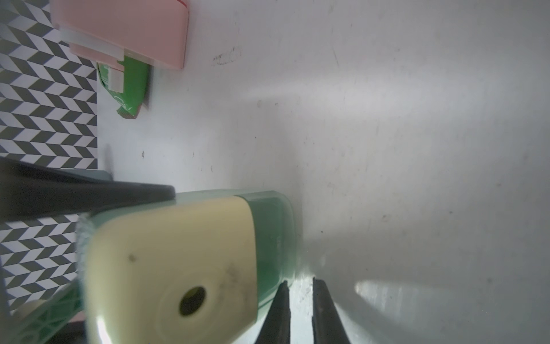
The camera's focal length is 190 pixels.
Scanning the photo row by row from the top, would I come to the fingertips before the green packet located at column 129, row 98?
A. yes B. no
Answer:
B
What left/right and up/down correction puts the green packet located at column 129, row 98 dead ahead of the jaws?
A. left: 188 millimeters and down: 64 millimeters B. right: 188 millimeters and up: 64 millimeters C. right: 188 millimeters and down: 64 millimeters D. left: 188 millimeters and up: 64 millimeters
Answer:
D
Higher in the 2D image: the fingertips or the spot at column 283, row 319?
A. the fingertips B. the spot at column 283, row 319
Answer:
A
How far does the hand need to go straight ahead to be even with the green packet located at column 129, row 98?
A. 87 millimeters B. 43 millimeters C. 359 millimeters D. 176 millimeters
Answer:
D
